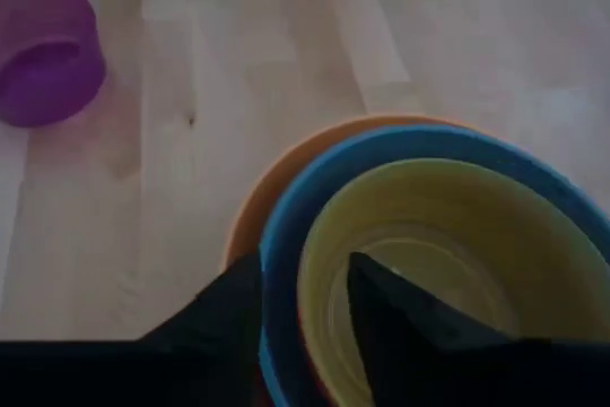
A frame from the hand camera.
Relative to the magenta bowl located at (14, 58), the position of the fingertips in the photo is lower.
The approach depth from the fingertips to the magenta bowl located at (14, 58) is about 235 millimetres.
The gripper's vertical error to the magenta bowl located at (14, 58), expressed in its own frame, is 64 millimetres up.
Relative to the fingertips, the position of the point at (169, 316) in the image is lower.
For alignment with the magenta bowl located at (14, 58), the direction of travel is left.
